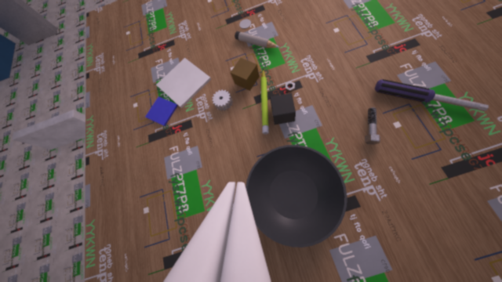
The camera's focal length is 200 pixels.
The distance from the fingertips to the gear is 27 cm.
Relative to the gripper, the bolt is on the right.
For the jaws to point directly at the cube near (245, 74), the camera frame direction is up.
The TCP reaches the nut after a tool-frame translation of 8 cm right, 3 cm up and 28 cm forward.
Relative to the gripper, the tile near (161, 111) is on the left.
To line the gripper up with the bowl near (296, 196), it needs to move 7 cm right.
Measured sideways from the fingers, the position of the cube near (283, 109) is 6 cm right.
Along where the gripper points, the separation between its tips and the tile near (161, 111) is 29 cm.
